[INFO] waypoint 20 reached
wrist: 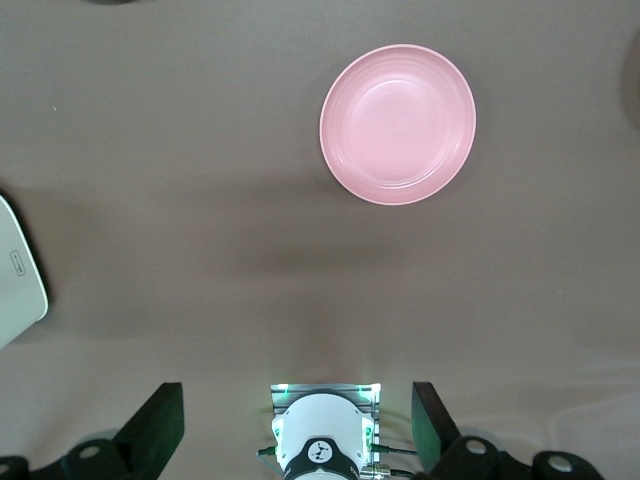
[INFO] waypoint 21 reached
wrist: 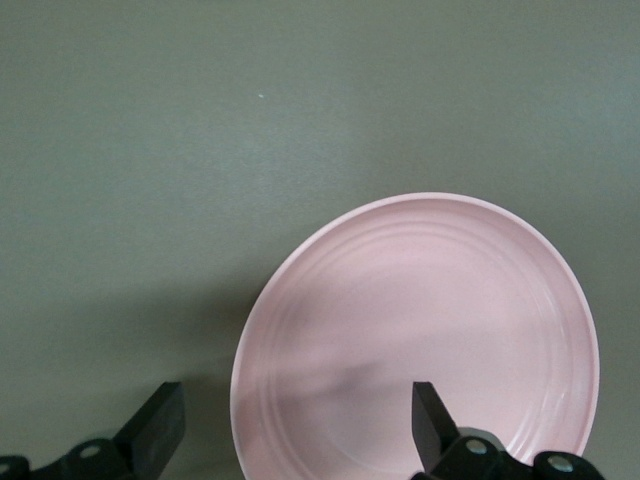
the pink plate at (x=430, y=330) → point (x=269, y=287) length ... 97 millimeters
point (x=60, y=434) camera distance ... 189 millimeters
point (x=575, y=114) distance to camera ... 235 millimeters
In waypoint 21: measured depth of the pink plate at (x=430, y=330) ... 216 millimeters
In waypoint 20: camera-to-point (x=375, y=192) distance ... 530 millimeters
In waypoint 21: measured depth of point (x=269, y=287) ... 179 millimeters
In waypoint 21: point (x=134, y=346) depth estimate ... 194 millimeters
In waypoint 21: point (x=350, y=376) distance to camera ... 210 millimeters
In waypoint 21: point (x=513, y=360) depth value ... 221 millimeters
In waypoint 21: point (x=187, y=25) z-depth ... 196 millimeters
